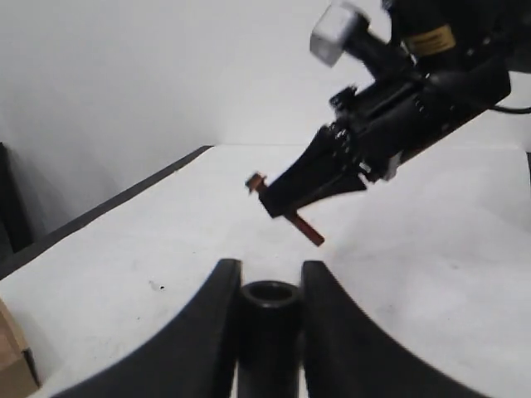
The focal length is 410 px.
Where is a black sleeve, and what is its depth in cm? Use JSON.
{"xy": [267, 331], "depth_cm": 10.2}
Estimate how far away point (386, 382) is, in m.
0.063
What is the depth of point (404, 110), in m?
0.269
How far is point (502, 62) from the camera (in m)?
0.264
